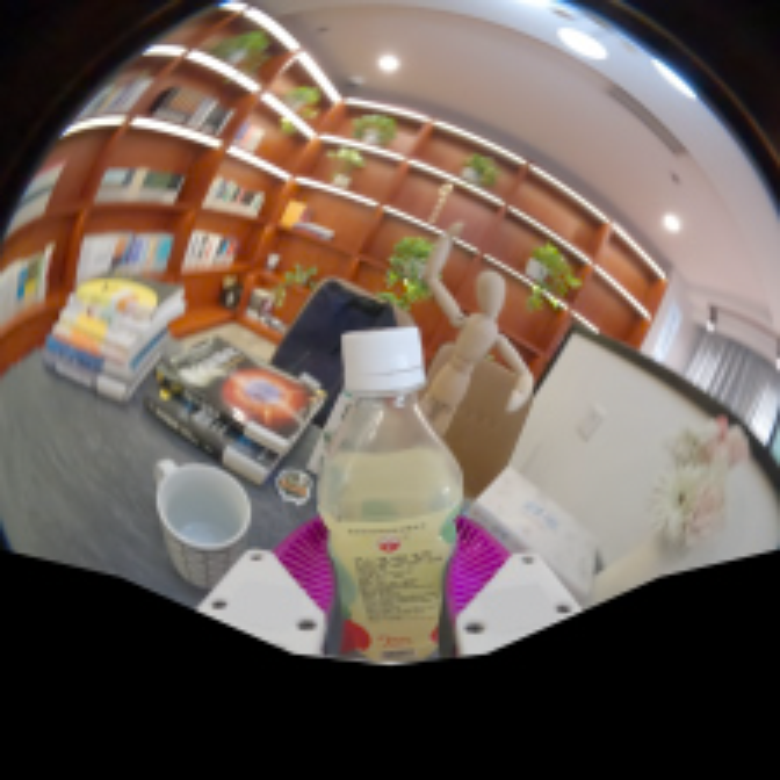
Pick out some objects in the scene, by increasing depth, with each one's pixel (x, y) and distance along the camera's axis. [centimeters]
white mug: [203, 513], 22.5 cm
wooden mannequin figure: [478, 332], 29.5 cm
book: [200, 426], 32.6 cm
white box: [513, 510], 38.7 cm
book: [269, 405], 39.7 cm
black chair: [311, 346], 95.9 cm
green potted plant: [478, 168], 168.7 cm
green potted plant: [346, 161], 183.4 cm
green potted plant: [551, 273], 185.2 cm
wooden bookshelf: [332, 196], 203.9 cm
green potted plant: [405, 280], 208.7 cm
green potted plant: [297, 276], 220.9 cm

